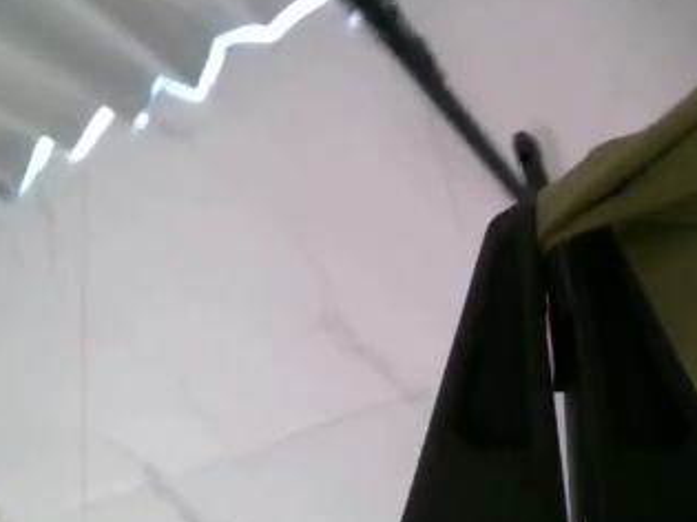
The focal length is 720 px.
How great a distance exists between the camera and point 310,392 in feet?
3.968

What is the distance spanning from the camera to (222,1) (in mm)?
1481

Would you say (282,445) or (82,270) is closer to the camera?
(282,445)

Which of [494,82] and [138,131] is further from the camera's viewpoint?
[138,131]

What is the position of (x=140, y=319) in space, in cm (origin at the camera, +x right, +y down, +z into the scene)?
(-37.8, 10.9, 144.3)

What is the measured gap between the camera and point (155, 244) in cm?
148.7

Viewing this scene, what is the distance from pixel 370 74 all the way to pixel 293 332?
50.6 cm

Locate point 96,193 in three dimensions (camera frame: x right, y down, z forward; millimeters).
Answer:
(-512, -142, 1614)

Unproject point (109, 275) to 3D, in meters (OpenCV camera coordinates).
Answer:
(-0.456, 0.028, 1.520)

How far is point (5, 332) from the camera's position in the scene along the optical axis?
1.604 metres

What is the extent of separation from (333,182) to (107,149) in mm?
584

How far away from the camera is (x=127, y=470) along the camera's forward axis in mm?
1340

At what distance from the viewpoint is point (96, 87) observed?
5.126 ft

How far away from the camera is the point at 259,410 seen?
124.6 centimetres

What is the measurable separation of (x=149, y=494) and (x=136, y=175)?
0.641 meters

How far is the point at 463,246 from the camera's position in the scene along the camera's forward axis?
3.799 ft

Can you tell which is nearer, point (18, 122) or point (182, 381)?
point (182, 381)

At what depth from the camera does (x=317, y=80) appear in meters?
1.429

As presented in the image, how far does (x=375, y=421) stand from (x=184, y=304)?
463 mm

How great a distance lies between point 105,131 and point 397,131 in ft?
2.319

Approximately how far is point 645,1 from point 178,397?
105.7 centimetres
